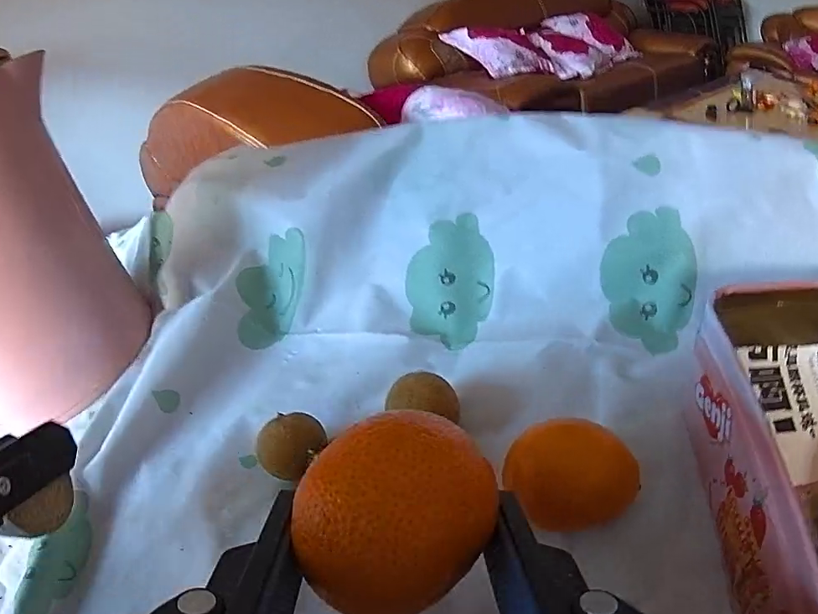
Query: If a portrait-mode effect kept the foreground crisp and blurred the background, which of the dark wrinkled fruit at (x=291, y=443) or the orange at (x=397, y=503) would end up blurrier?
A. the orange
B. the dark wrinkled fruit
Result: B
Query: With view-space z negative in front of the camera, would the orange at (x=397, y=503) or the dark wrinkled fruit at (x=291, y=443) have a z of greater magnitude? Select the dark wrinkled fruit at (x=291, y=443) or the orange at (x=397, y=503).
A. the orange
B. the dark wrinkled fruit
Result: B
